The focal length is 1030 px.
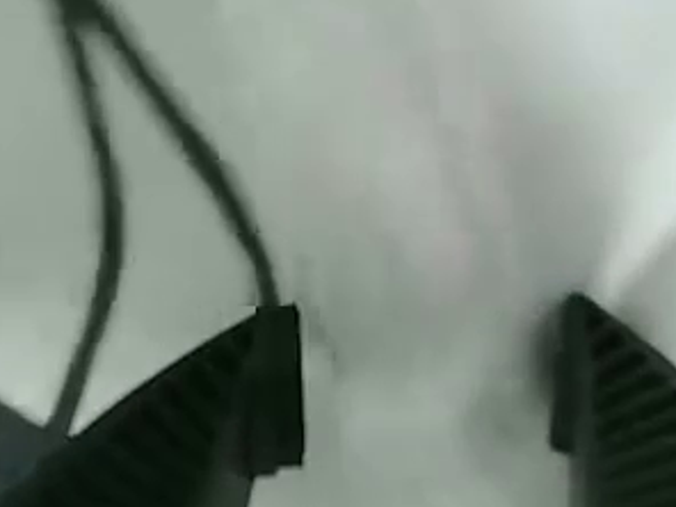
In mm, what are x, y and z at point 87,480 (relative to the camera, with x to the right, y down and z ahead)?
(-24, 21, 101)

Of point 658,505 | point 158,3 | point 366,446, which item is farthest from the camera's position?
point 366,446

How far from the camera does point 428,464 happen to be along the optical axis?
0.139m

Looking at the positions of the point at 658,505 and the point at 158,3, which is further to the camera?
the point at 158,3

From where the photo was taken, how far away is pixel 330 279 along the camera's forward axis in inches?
5.10

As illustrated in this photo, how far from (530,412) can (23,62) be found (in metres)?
0.077

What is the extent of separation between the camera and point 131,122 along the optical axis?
12.3 cm

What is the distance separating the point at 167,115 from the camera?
0.122 m

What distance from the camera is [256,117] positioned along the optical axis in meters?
0.121

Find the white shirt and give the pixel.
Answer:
[412, 69]

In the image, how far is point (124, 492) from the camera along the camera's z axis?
0.101 m

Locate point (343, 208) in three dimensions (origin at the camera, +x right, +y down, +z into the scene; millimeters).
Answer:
(1, -5, 126)

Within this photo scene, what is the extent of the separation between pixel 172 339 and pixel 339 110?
1.48 inches

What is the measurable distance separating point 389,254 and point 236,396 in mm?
26

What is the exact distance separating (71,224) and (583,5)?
0.220 feet

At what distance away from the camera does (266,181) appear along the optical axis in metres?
0.125

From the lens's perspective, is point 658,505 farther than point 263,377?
No

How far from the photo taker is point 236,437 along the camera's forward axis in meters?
0.114
